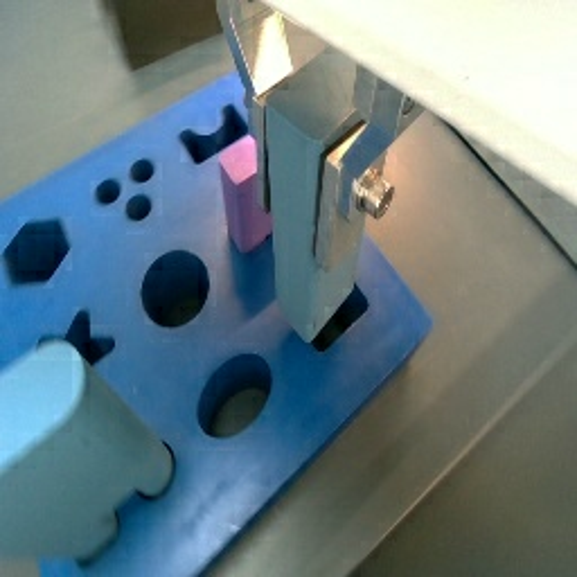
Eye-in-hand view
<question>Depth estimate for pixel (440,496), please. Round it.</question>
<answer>9 inches.</answer>
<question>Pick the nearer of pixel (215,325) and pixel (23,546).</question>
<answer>Pixel (23,546).</answer>
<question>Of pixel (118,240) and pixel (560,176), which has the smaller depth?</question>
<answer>Pixel (560,176).</answer>
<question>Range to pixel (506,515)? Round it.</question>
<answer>7 inches.</answer>
